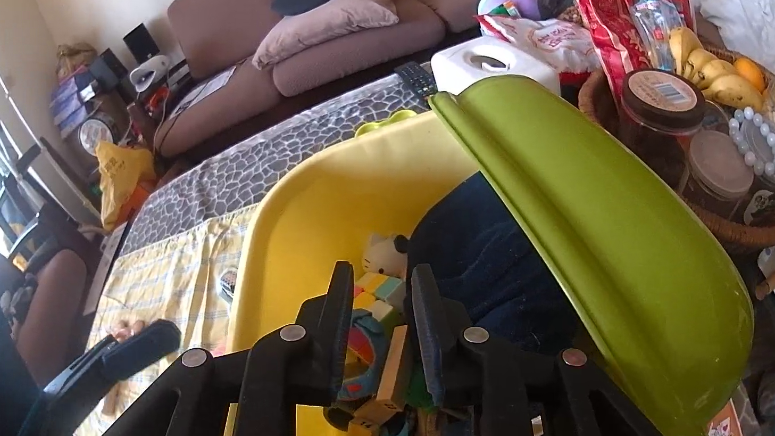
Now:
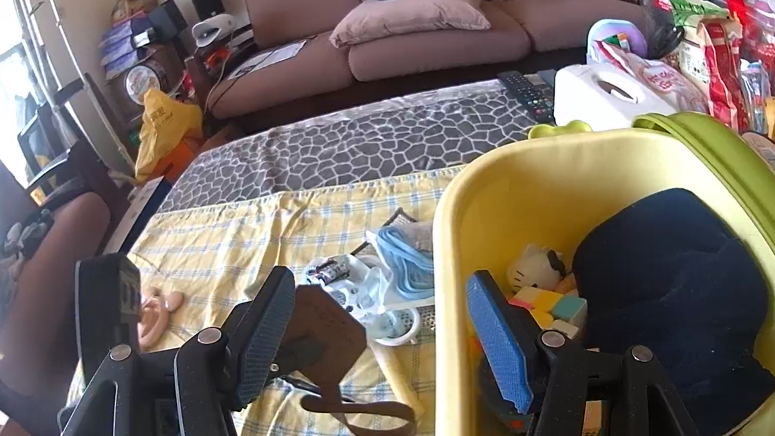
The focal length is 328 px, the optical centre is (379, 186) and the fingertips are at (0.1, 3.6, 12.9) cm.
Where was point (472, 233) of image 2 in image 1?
[303, 236]
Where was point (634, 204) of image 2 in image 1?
[468, 178]
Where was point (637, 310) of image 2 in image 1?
[442, 285]
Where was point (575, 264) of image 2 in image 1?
[410, 246]
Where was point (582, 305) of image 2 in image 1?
[398, 285]
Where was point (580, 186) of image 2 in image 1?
[405, 171]
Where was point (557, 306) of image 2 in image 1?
[379, 288]
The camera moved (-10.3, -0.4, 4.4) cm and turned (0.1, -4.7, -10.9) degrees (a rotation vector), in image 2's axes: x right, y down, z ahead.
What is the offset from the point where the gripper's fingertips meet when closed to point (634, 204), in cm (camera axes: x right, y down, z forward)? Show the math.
In image 1: (468, 178)
Lens distortion: too large to triangulate
Estimated depth ≈ 18.9 cm
Right of the camera ≈ 18.9 cm
Down from the camera ≈ 1.3 cm
Offset = (right, down, depth) - fingertips = (18.9, 1.3, 18.9) - (0.1, 3.6, 12.9) = (18.8, -2.3, 6.0) cm
If I closed now, would that point be between the fingertips? no
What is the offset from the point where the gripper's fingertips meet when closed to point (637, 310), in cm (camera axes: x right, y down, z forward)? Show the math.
In image 1: (442, 285)
Lens distortion: too large to triangulate
Estimated depth ≈ 12.8 cm
Right of the camera ≈ 14.1 cm
Down from the camera ≈ 6.8 cm
Offset = (right, down, depth) - fingertips = (14.1, 6.8, 12.8) - (0.1, 3.6, 12.9) = (14.0, 3.2, -0.1) cm
If I closed now, would that point be between the fingertips? no
